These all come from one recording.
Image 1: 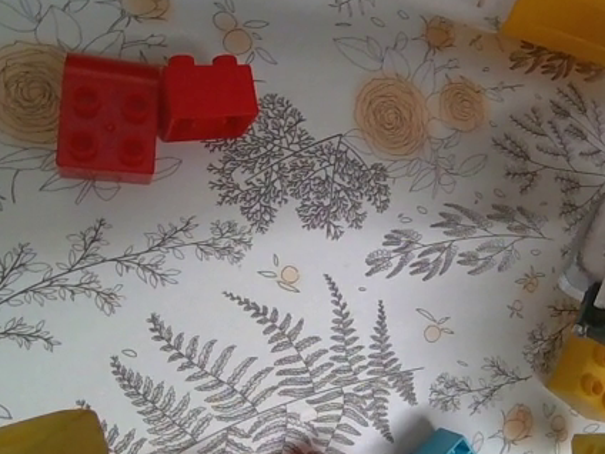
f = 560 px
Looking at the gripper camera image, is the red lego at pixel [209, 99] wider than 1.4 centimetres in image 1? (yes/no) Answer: Yes.
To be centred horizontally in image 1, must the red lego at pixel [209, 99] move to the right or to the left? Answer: Right.
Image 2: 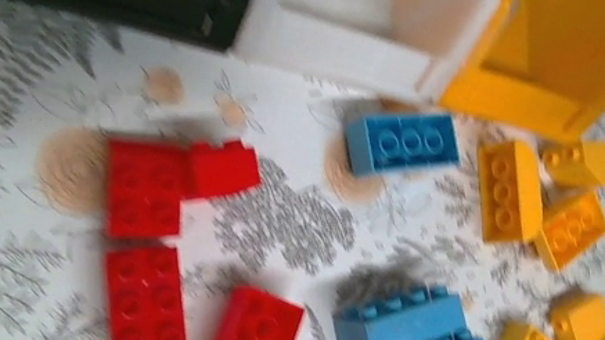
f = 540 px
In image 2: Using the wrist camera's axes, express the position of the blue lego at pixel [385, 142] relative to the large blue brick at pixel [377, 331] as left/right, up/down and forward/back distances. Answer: 1.1 centimetres right / 9.7 centimetres up / 3.8 centimetres forward.
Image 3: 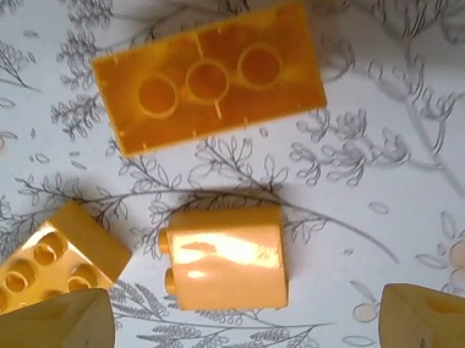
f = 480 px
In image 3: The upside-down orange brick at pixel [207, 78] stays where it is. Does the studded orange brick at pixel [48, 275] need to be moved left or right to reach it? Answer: Right.
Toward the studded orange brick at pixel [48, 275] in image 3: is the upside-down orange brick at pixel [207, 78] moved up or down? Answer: Down.
